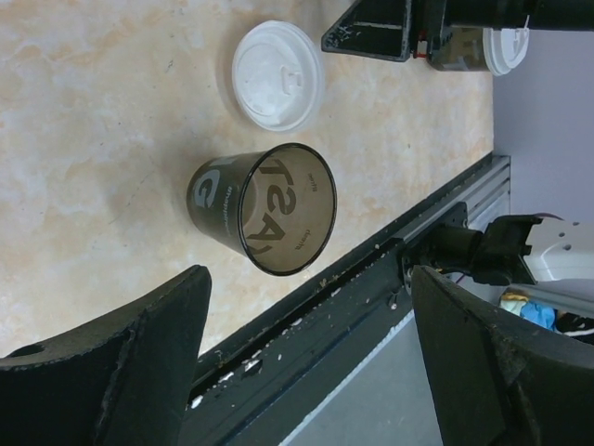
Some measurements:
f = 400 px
Q1. Along the viewing direction, how far away is the spot at x=212, y=158, in cm?
A1. 32.7

Q2. Compute the depth of the spot at x=484, y=416 in camera coordinates. I need it in cm.
A2. 8.6

Q3. Find the real distance, not the image one, between the spot at x=32, y=228 and the spot at x=454, y=308. I need it in cm.
A3. 25.0

Q4. What's the distance to the spot at x=200, y=97 from the camera position, in cm?
A4. 31.2

Q5. distance the spot at x=200, y=97 and the spot at x=503, y=128
I need it in cm.
A5. 67.3

